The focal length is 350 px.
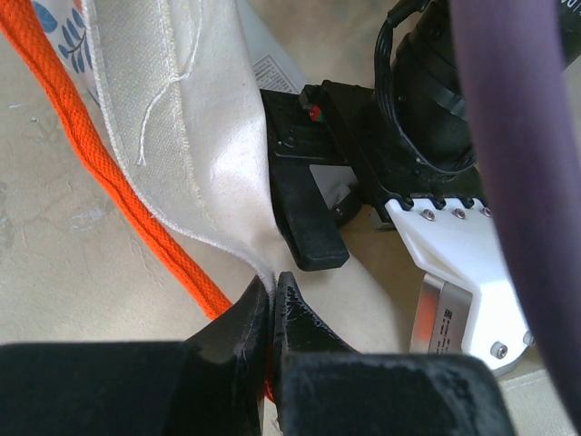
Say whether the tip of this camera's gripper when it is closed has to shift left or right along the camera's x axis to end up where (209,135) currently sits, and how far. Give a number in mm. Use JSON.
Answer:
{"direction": "left", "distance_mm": 23}

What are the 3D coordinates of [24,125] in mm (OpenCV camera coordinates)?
(-176, -62, 227)

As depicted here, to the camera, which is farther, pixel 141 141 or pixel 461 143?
pixel 461 143

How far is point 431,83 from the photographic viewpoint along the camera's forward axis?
0.141 m

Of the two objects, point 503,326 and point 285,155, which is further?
point 285,155

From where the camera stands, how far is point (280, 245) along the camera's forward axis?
0.510 ft

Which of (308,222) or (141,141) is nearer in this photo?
(141,141)

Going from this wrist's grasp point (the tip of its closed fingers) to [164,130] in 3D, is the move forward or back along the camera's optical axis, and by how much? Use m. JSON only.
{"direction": "back", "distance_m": 0.037}

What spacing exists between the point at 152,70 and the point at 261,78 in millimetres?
143

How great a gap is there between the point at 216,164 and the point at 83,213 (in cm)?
15.6

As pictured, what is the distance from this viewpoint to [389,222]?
0.155 meters

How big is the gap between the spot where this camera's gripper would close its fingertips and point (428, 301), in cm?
6.6

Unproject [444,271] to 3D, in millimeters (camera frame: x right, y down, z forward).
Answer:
(60, 20, 140)

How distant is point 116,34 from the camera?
0.096m

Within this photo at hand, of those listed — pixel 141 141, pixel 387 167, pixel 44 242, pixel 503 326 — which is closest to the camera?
pixel 141 141

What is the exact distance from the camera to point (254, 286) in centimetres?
12.3

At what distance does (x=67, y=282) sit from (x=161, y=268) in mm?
59

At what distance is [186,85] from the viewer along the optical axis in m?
0.116

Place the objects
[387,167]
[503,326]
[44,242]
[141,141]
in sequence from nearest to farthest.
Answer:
[141,141], [503,326], [387,167], [44,242]

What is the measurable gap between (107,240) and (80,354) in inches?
9.23

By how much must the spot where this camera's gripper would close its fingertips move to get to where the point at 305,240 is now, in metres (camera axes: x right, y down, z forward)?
(0.013, -0.017, 0.005)

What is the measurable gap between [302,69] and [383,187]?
0.138 meters

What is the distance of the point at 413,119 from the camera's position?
0.153 metres

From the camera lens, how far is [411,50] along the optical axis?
144 millimetres

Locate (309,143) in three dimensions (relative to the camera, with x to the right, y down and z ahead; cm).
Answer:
(0.7, -3.9, 17.9)

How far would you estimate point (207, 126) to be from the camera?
12.6 centimetres

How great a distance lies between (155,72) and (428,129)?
0.360ft
